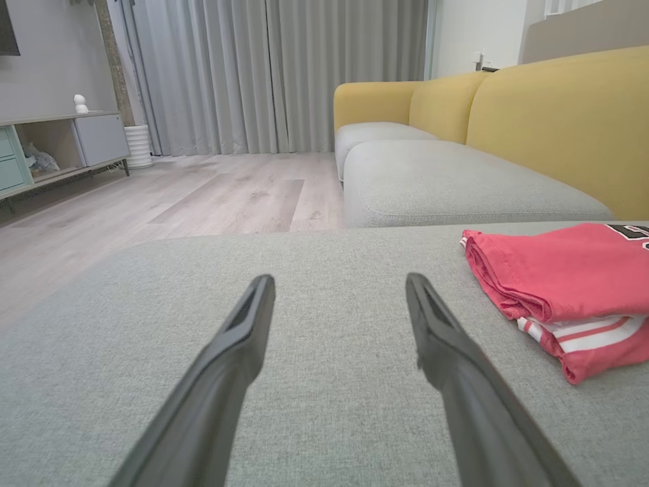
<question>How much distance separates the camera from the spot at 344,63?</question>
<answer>128 in</answer>
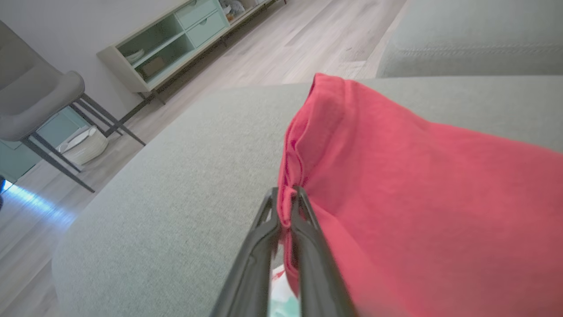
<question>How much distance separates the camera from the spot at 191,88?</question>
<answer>71 in</answer>
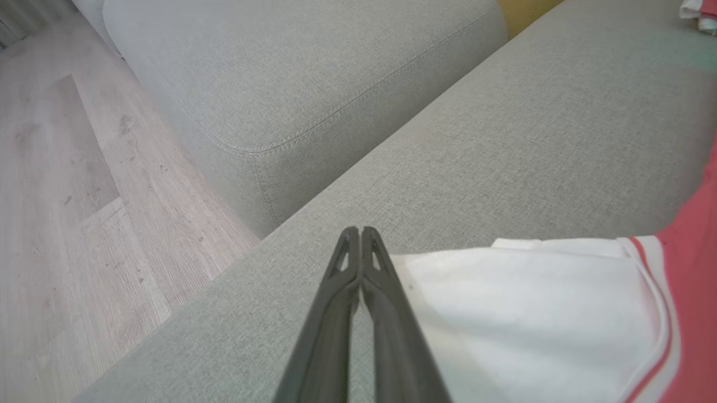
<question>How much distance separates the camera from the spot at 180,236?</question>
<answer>26 in</answer>
